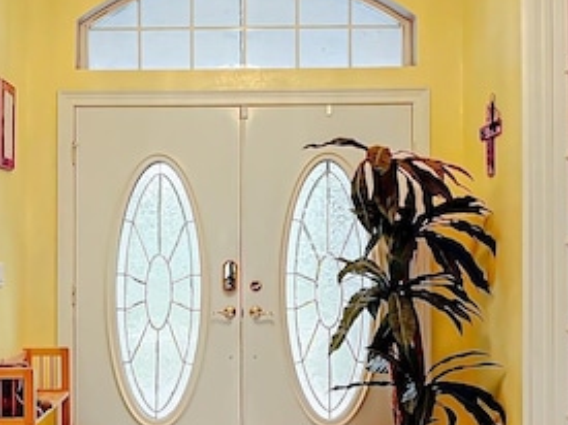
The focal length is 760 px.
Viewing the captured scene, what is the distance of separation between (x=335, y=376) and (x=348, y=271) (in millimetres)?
755

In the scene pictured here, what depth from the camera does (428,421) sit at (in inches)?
130

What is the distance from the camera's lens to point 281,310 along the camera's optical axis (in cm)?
377

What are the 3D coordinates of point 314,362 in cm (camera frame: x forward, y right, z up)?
(377, 15, -75)

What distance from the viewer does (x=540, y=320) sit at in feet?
9.69

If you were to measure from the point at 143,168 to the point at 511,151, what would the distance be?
1.72 meters

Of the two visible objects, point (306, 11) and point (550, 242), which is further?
point (306, 11)

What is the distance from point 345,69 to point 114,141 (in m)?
1.21

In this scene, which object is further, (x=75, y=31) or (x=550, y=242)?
(x=75, y=31)

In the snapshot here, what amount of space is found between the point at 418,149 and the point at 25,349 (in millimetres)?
2141

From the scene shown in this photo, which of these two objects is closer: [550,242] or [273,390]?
[550,242]

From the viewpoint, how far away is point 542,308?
295 cm

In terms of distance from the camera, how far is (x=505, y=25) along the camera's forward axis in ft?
10.9

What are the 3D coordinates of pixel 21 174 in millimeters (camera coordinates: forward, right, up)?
(3561, -1270, 184)

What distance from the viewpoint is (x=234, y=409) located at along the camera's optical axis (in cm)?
372

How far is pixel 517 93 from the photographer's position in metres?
3.15

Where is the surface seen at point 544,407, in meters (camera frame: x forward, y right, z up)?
(2.93, 0.98, -0.74)

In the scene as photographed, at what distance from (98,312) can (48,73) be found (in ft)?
4.03

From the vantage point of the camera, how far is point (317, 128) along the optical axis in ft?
12.5

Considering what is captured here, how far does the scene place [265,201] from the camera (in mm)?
3781

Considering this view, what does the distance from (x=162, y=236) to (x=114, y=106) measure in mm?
694
